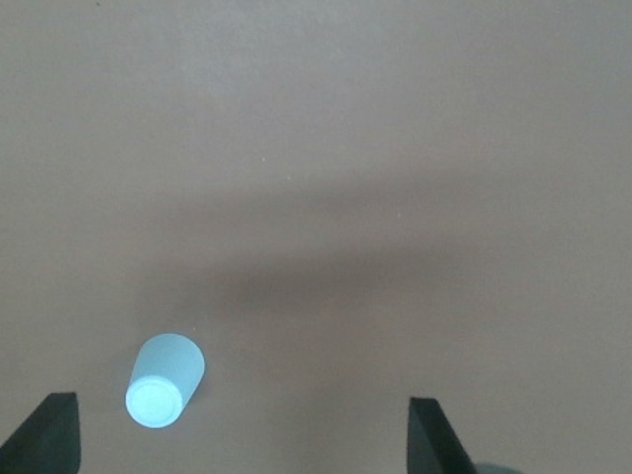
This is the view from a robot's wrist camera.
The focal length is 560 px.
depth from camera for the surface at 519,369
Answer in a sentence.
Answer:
The surface at 519,369 appears at a camera distance of 65.5 centimeters.
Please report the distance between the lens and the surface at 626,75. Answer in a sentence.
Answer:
The surface at 626,75 appears at a camera distance of 57.8 centimeters.
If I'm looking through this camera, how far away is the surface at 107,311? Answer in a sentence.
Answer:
In camera coordinates, the surface at 107,311 has a depth of 61.1 centimeters.
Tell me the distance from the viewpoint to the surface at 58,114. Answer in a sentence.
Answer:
The surface at 58,114 lies at roughly 55.4 centimeters from the camera.
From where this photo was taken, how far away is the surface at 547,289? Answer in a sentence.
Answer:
The surface at 547,289 appears at a camera distance of 63.3 centimeters.
